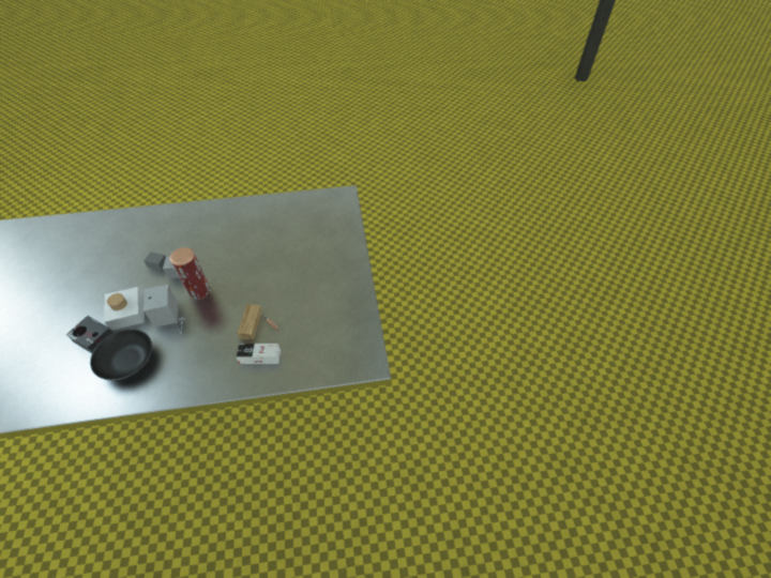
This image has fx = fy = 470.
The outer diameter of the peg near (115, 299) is 3.7 cm.
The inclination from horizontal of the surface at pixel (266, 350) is 1°.
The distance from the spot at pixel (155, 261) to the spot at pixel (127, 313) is 16.7 cm.
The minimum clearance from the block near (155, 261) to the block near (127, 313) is 8.4 cm.
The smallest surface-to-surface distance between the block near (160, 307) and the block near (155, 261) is 11.3 cm.
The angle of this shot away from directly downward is 38°.
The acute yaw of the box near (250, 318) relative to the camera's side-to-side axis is 85°.
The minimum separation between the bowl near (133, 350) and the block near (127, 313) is 3.0 cm.
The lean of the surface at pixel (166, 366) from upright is 90°.
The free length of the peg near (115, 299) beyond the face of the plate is 2.0 cm.
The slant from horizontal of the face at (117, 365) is 1°.
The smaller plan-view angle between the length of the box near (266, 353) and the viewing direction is 90°.
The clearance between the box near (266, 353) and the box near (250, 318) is 3.0 cm.
